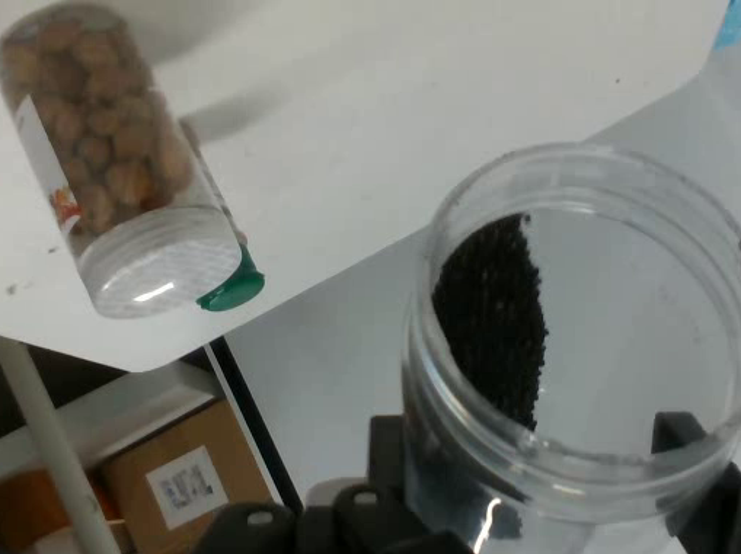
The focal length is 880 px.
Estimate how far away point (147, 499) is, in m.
1.40
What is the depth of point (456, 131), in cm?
67.3
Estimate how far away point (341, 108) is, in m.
0.56
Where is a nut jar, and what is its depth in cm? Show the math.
Location: (115, 175)
Edges: (43, 189), (178, 128)
Apparent span = √((178 - 43)² + (189 - 128)²) = 148 px
Physical span ≈ 6.1 cm
Distance from the camera = focal length × physical span / apparent span = 880 × 6.1 / 148 = 36.3 cm
